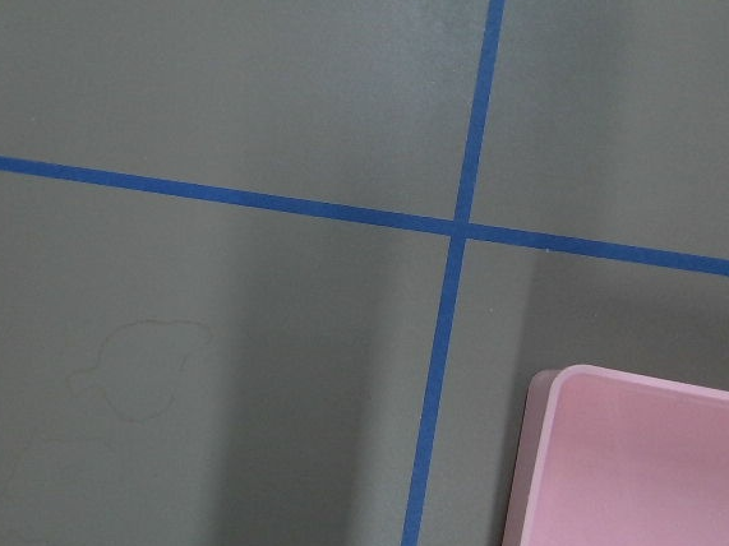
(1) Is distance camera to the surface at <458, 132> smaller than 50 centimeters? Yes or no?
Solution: Yes.
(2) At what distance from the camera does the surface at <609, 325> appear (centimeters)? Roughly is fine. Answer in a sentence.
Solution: The distance from the camera to the surface at <609, 325> is 37 centimeters.
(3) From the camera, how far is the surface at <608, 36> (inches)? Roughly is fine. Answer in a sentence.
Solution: The range from the camera to the surface at <608, 36> is 15 inches.
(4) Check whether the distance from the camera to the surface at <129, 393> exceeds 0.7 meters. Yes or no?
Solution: No.
